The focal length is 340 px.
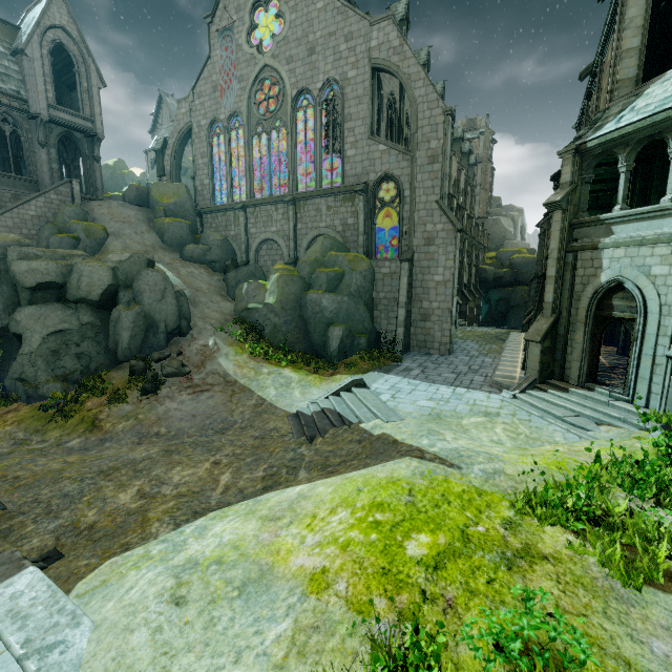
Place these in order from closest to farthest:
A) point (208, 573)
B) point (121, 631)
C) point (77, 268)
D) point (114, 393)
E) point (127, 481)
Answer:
1. point (121, 631)
2. point (208, 573)
3. point (127, 481)
4. point (114, 393)
5. point (77, 268)

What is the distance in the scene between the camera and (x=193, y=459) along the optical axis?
34.9 ft

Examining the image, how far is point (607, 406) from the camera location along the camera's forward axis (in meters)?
11.0

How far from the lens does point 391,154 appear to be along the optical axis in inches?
827

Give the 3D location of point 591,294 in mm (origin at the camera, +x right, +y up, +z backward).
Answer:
(9000, 1460, -11828)

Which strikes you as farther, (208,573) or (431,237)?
(431,237)

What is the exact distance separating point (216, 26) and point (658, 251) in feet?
108

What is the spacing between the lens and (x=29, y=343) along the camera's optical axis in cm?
1573

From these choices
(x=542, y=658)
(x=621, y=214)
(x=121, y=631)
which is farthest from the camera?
(x=621, y=214)

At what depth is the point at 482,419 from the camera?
11297mm

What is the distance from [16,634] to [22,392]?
14.4 m

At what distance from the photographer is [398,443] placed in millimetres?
8664

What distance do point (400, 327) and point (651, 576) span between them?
17246 mm

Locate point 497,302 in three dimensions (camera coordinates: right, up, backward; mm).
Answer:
(24764, 5082, -51625)

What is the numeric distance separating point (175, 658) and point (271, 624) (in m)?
1.17

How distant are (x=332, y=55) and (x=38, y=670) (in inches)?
1136

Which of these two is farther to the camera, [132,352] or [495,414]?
[132,352]

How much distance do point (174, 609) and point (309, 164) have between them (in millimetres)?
46706

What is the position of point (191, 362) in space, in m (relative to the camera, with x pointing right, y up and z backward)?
(-7.53, -1.40, -17.52)

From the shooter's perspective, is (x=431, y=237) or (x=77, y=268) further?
(x=431, y=237)

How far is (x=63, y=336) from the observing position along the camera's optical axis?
1658 cm

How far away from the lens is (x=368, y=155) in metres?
21.7

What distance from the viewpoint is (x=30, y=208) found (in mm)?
23312
